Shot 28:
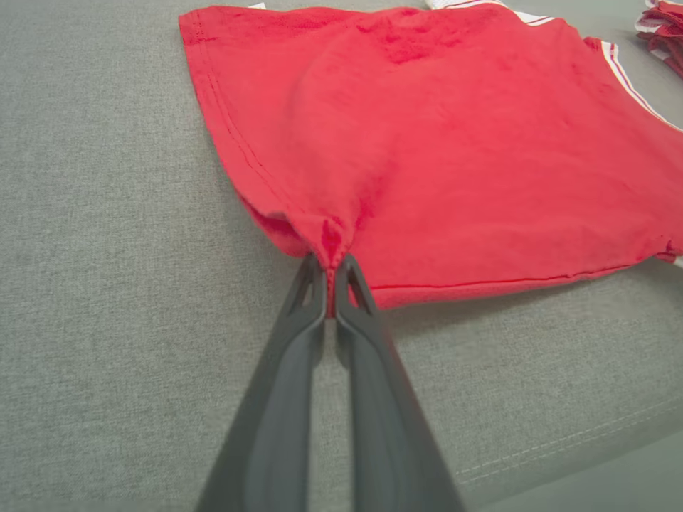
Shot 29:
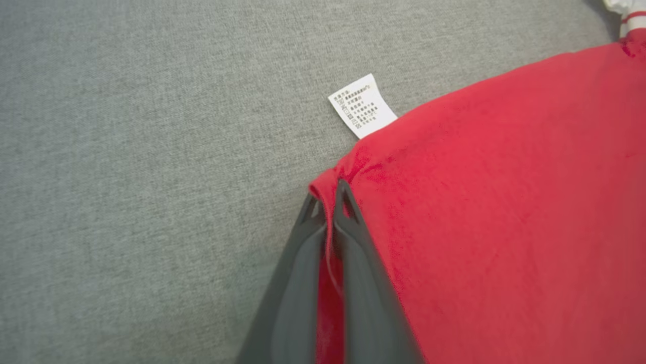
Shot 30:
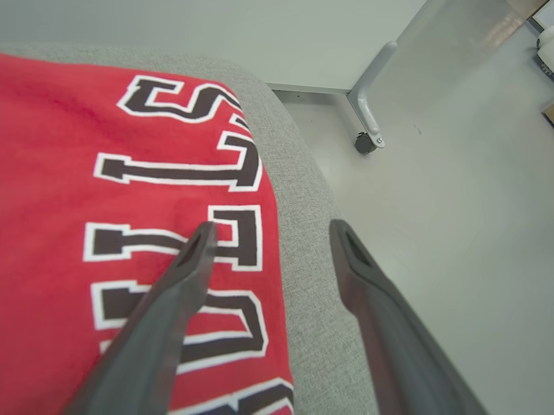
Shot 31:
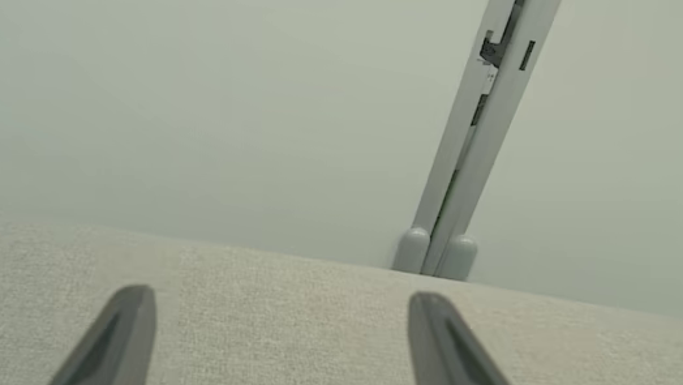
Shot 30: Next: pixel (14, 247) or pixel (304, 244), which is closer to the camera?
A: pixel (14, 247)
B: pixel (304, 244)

A

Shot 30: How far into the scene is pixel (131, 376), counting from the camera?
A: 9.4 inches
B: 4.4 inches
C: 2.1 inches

C

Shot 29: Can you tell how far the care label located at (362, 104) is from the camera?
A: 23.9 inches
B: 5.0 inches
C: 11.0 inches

B

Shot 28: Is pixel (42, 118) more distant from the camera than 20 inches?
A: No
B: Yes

A

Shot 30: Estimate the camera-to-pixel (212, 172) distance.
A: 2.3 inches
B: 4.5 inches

B

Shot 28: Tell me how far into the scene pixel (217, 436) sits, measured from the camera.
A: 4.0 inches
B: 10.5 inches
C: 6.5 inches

C

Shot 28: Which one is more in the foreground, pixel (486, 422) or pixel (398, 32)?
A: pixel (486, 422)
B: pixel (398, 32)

A

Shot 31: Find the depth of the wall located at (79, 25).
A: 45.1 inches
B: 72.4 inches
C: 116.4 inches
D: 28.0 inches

D

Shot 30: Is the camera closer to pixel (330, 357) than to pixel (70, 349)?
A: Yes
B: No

B

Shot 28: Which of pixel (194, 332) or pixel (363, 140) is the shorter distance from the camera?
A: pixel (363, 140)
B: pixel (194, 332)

B

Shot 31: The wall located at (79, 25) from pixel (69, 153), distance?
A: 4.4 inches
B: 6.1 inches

B

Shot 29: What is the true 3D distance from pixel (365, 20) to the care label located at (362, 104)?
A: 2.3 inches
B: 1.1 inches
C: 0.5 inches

A

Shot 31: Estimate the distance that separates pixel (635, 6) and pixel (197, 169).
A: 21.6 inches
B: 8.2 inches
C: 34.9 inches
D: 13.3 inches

A

